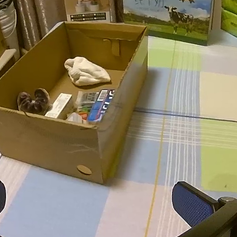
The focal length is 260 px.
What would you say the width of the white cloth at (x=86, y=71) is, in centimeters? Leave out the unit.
8.5
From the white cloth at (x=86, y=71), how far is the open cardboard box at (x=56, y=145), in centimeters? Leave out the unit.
26.2
